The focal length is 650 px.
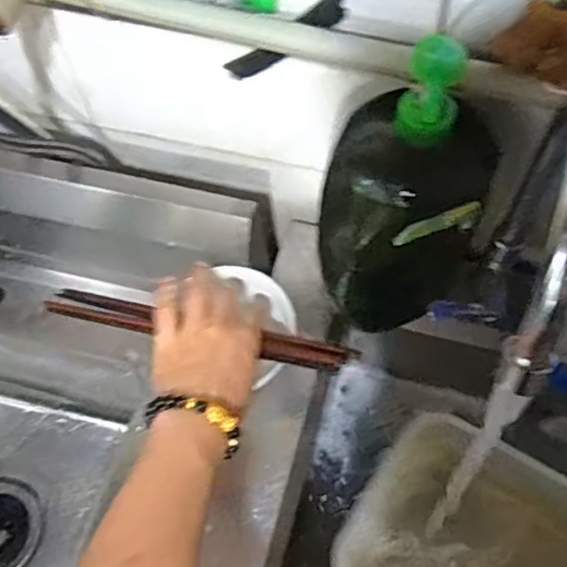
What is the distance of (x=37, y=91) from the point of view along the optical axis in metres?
0.607

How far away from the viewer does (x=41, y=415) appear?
79.6cm

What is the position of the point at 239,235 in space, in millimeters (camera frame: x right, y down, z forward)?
(-33, -41, 547)

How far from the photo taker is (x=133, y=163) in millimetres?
669

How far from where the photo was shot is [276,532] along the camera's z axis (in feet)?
1.748

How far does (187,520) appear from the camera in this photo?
0.357 meters

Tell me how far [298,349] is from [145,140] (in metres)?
0.268

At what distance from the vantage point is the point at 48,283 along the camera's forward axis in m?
0.664

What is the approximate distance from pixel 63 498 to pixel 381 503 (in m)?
0.448

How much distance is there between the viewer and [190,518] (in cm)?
36.0

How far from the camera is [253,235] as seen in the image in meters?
0.556

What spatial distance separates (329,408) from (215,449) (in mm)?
330

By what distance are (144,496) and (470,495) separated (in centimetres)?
27.4

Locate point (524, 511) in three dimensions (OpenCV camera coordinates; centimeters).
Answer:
(19.2, 17.9, 50.2)

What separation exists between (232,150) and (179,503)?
1.154ft

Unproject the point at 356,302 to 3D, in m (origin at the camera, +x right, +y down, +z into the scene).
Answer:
(0.069, 0.016, 0.583)

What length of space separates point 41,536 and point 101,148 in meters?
0.431

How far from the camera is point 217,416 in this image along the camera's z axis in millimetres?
419
